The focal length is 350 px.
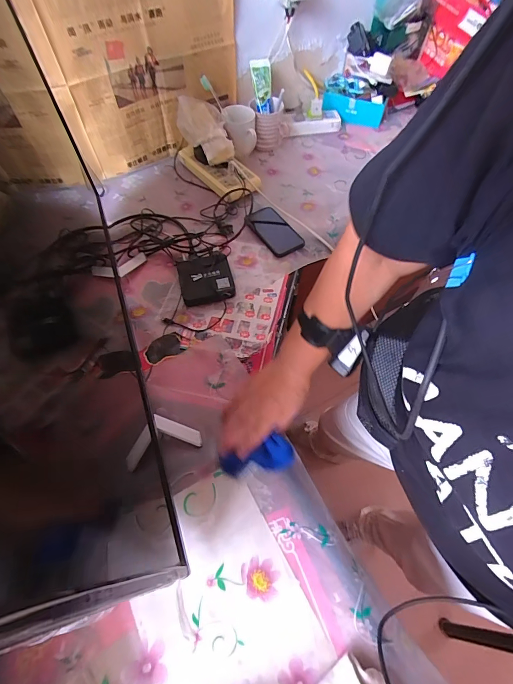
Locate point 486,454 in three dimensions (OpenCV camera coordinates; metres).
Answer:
(0.144, 0.071, 0.218)

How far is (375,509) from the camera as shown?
3.320 feet

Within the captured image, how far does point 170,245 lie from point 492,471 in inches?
25.58

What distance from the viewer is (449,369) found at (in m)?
0.229

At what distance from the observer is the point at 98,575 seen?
1.418 ft

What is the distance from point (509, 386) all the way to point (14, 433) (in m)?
0.625

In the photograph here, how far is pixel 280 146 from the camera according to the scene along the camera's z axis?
0.892 meters

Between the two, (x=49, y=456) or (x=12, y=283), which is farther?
(x=12, y=283)

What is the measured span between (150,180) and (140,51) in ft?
0.766

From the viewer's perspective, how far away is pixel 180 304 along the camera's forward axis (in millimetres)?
649

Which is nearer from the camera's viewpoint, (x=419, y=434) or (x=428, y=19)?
(x=419, y=434)

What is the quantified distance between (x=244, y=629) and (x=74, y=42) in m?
0.931

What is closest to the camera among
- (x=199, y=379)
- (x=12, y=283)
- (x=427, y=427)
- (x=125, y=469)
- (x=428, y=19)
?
(x=427, y=427)

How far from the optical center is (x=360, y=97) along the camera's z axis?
2.934 ft

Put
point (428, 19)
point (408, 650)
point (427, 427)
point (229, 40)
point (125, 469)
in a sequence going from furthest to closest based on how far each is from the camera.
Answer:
1. point (428, 19)
2. point (229, 40)
3. point (125, 469)
4. point (408, 650)
5. point (427, 427)

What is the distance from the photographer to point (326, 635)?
1.331 ft

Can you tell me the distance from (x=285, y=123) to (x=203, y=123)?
0.698ft

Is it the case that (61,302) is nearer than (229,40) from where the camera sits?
Yes

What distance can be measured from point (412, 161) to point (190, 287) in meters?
0.473

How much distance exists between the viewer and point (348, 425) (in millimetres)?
674

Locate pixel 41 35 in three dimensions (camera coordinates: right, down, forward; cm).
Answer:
(-35.9, -51.3, 58.4)

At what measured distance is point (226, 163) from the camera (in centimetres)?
76.9

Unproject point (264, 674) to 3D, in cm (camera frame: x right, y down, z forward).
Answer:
(0.9, 37.2, 39.1)
